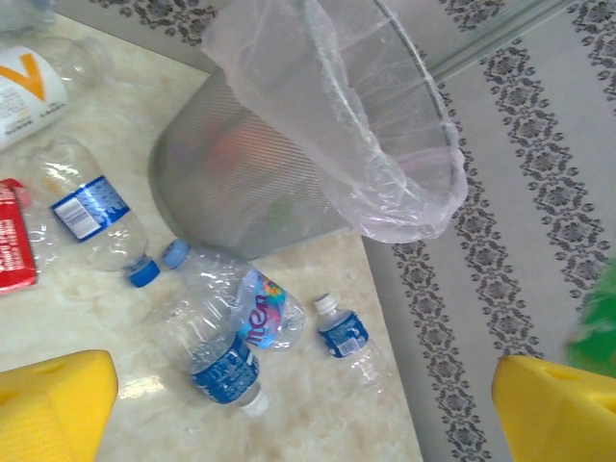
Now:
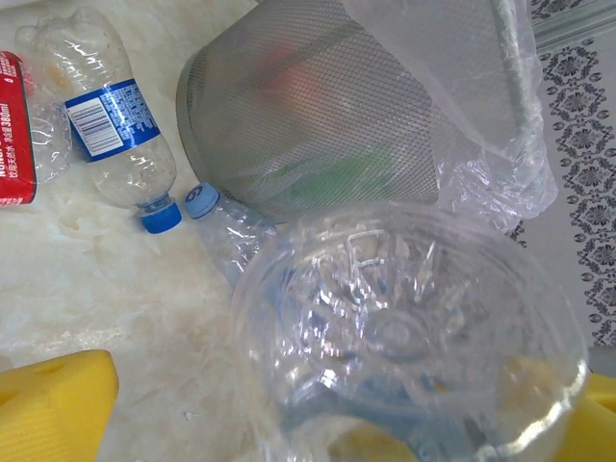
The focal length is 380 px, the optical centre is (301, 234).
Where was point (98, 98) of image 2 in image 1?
[75, 197]
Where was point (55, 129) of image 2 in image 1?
[47, 227]
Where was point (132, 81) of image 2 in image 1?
[101, 177]
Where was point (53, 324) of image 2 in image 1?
hidden
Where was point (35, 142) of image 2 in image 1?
[33, 240]
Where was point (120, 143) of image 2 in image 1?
[98, 226]
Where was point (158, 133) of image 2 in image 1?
[128, 210]
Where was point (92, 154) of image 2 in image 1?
[79, 237]
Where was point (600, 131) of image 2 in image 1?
[544, 119]
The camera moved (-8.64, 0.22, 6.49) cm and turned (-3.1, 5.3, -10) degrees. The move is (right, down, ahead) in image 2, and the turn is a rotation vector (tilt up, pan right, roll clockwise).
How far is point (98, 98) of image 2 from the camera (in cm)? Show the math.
Same point in image 1: (75, 197)
Lens distortion: small
With the camera's turn undone = (75, 197) rotated by (3.1, -5.3, 10) degrees = (35, 128)
Parallax in x = 35 - 98 = -63 px
Pixels from centre = 35 - 301 = -266 px
Depth = (focal length × move right - pixels from centre × move ahead) / parallax = (380 × (-8.64) - (-266) × 6.49) / (-63) = (-3283.2 - (-1726.34)) / (-63) = -1556.86 / (-63) = 24.7 cm
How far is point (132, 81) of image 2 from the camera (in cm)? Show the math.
Same point in image 1: (101, 177)
Lens distortion: small
With the camera's turn undone = (101, 177) rotated by (3.1, -5.3, 10) degrees = (67, 113)
Parallax in x = 67 - 132 = -65 px
Pixels from centre = 67 - 301 = -234 px
Depth = (focal length × move right - pixels from centre × move ahead) / parallax = (380 × (-8.64) - (-234) × 6.49) / (-65) = (-3283.2 - (-1518.66)) / (-65) = -1764.54 / (-65) = 27.1 cm
